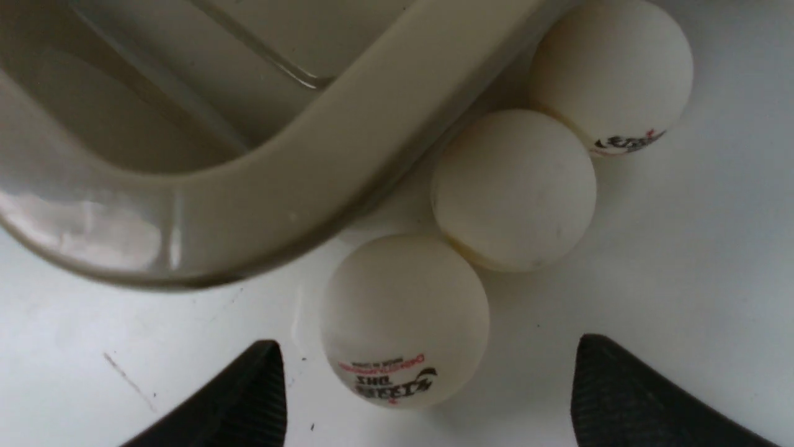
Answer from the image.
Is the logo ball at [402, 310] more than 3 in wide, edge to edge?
No
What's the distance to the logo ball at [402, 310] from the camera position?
0.12 m
